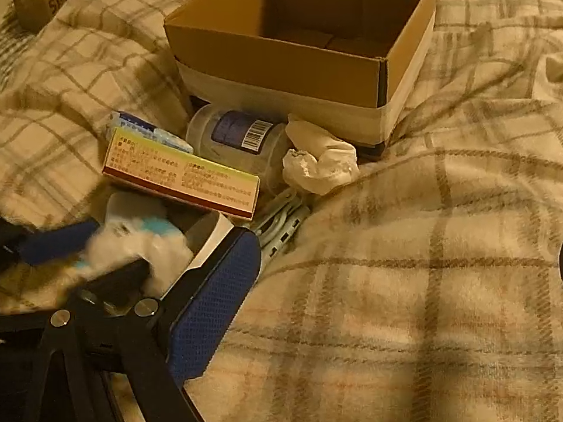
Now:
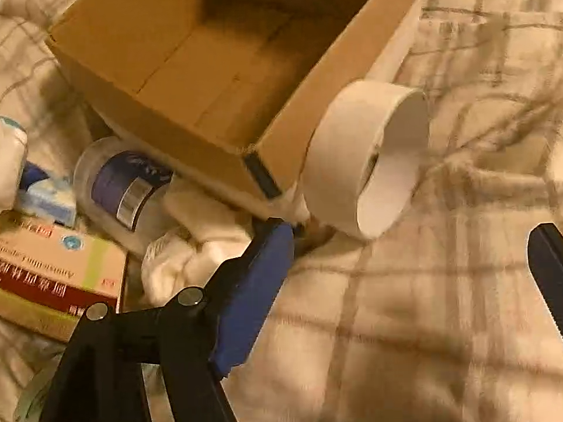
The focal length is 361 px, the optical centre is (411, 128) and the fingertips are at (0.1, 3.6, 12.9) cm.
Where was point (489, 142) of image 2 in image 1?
[492, 89]
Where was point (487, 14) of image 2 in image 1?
[474, 25]
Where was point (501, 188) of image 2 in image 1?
[506, 106]
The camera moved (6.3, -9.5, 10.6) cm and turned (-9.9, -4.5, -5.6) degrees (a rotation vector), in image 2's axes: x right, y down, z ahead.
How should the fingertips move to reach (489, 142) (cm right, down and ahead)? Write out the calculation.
Same point in image 1: (492, 89)
Lens distortion: small
Without the rotation = (492, 89) rotated by (9.9, 4.5, 5.6) degrees = (532, 33)
Disparity in y = 33 - 142 = -109 px
Pixels from centre = 33 - 128 = -95 px
Depth = (focal length · move down - pixels from centre · move ahead) / disparity = (361 · (-9.5) - (-95) · 10.6) / (-109) = (-3429.5 - (-1007)) / (-109) = -2422.5 / (-109) = 22.2 cm
Right of the camera = (x - centre x) · depth / focal length = (489 - 411) · 22.2 / 361 = 4.8 cm
Down from the camera = (y - centre y) · depth / focal length = (142 - 128) · 22.2 / 361 = 0.9 cm
From the fingertips = (right, down, depth) - fingertips = (4.8, 0.9, 22.2) - (0.1, 3.6, 12.9) = (4.7, -2.7, 9.3) cm
Is that point where the fingertips would close? no
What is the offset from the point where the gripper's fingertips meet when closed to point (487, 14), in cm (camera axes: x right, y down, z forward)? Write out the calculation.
Same point in image 1: (474, 25)
Lens distortion: small
Without the rotation = (474, 25) rotated by (9.9, 4.5, 5.6) degrees = (523, -40)
Disparity in y = -40 - 14 = -54 px
Pixels from centre = -40 - 128 = -168 px
Depth = (focal length · move down - pixels from centre · move ahead) / disparity = (361 · (-9.5) - (-168) · 10.6) / (-54) = (-3429.5 - (-1780.8)) / (-54) = -1648.7 / (-54) = 30.5 cm
Right of the camera ≈ 6.8 cm
Down from the camera ≈ -10.2 cm
From the fingertips = (right, down, depth) - fingertips = (6.8, -10.2, 30.5) - (0.1, 3.6, 12.9) = (6.7, -13.8, 17.6) cm
Is that point where the fingertips would close? no
